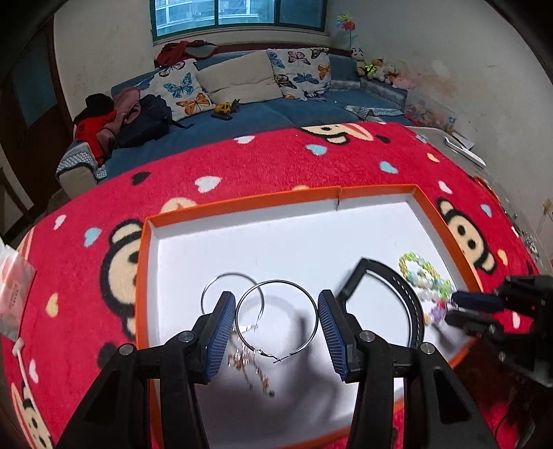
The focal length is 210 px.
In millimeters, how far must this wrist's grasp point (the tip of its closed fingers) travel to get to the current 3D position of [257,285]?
33

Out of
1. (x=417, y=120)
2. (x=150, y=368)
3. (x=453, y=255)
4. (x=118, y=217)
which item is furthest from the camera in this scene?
(x=417, y=120)

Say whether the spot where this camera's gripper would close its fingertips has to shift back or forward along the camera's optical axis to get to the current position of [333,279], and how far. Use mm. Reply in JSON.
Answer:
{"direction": "forward", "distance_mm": 43}

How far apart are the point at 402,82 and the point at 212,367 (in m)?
2.313

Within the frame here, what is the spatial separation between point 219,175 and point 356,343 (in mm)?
236

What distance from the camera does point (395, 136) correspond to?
1.167 ft

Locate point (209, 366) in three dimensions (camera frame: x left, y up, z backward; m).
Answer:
(0.027, -0.050, -0.070)

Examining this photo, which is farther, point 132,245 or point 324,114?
point 324,114

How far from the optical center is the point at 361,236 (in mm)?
202

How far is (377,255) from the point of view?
0.623ft

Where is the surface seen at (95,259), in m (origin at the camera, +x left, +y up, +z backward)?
(0.201, -0.022, -0.171)

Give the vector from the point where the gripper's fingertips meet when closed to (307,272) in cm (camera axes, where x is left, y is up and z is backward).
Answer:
(-2.5, 0.7, -4.5)

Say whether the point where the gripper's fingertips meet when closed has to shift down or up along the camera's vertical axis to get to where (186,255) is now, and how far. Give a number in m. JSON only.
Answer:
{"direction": "up", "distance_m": 0.021}

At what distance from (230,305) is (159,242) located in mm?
114

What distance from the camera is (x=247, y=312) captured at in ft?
0.504

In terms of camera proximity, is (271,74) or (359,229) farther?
(271,74)

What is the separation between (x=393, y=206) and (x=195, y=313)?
24.4cm

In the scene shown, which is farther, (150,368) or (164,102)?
(164,102)

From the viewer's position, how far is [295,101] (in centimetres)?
132.9

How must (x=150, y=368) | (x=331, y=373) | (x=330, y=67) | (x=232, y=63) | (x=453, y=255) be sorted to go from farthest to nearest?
1. (x=330, y=67)
2. (x=232, y=63)
3. (x=453, y=255)
4. (x=331, y=373)
5. (x=150, y=368)

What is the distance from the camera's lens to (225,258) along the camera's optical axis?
178mm

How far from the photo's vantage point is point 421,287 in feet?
0.555

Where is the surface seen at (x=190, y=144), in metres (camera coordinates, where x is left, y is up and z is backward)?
(0.427, 0.475, -0.913)

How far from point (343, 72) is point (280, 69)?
76.9cm

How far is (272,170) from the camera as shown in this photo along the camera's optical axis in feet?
0.836

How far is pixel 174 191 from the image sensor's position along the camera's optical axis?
9.06 inches

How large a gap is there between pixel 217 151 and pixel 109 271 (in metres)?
0.215
